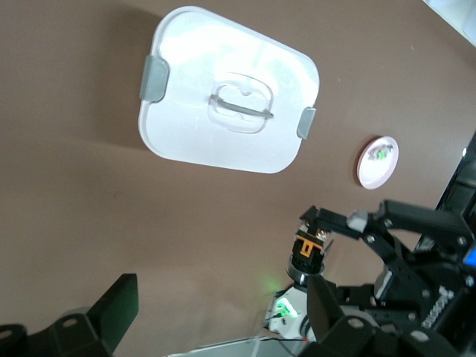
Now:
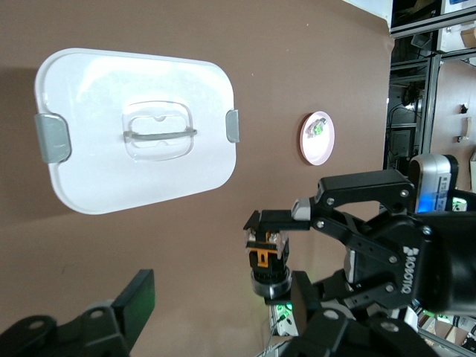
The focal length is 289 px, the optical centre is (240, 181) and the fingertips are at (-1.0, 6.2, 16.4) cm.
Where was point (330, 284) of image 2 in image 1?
[356, 293]
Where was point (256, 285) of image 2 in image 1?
[290, 268]
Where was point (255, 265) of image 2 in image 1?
[297, 251]
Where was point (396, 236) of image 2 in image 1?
[437, 274]
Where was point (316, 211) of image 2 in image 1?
[370, 226]
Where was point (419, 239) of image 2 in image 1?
[459, 286]
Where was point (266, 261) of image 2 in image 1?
[309, 252]
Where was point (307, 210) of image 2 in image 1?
[363, 223]
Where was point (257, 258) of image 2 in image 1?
[302, 246]
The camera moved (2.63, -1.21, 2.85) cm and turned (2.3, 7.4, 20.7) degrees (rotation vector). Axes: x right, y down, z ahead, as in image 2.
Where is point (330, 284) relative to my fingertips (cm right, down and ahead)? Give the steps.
Same point in image 1: (356, 293)
Lens distortion: small
Without the rotation = (356, 293) rotated by (-2.3, -7.4, -20.7) degrees = (349, 260)
Disparity in y = 260 - 284 = -24 px
Pixels from centre = 260 - 181 = 79 px
Depth = (focal length × move down - pixels from centre × move ahead) / disparity = (289 × (-1.21) - 79 × 2.85) / (-24) = (-349.69 - 225.15) / (-24) = -574.84 / (-24) = 24.0 cm
Right of the camera = (x - centre x) × depth / focal length = (330 - 240) × 24.0 / 289 = 7.5 cm
Down from the camera = (y - centre y) × depth / focal length = (284 - 181) × 24.0 / 289 = 8.6 cm
From the fingertips = (right, down, depth) - fingertips = (7.5, 8.6, 24.0) - (-1.0, 6.2, 16.4) = (8.5, 2.4, 7.6) cm
Between the fingers? no
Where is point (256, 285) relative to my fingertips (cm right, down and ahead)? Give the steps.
Same point in image 1: (290, 268)
Lens distortion: small
Without the rotation = (290, 268) rotated by (-2.3, -7.4, -20.7) degrees = (283, 262)
Disparity in x = 283 - 256 = 27 px
Pixels from centre = 283 - 240 = 43 px
Depth = (focal length × move right - pixels from centre × move ahead) / disparity = (289 × 2.63 - 43 × 2.85) / 27 = (760.07 - 122.55) / 27 = 637.52 / 27 = 23.6 cm
Right of the camera = (x - centre x) × depth / focal length = (256 - 240) × 23.6 / 289 = 1.3 cm
Down from the camera = (y - centre y) × depth / focal length = (285 - 181) × 23.6 / 289 = 8.5 cm
From the fingertips = (right, down, depth) - fingertips = (1.3, 8.5, 23.6) - (-1.0, 6.2, 16.4) = (2.3, 2.3, 7.2) cm
Between the fingers? no
